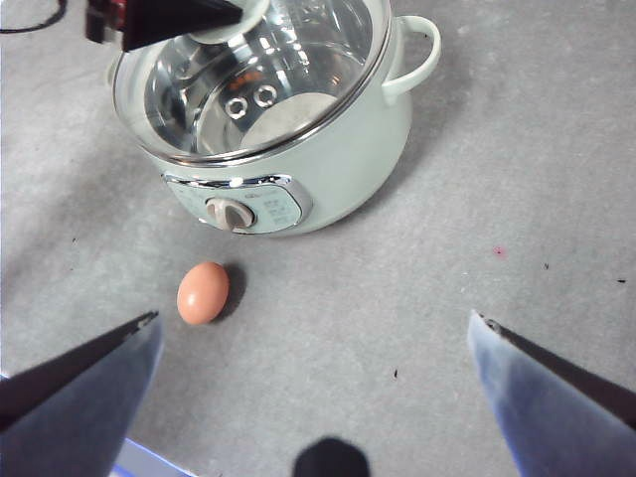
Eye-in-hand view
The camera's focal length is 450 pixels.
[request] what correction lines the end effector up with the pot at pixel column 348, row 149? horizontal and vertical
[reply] Right: 0.7 inches; up: 0.5 inches.
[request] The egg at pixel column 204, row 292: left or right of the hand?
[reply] Left.
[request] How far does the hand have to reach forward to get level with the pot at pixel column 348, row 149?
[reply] Roughly 8.9 inches.
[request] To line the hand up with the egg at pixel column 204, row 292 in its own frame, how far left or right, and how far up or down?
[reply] Left: 4.2 inches; down: 4.6 inches.
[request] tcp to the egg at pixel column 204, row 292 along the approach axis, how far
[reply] Roughly 9.2 inches.
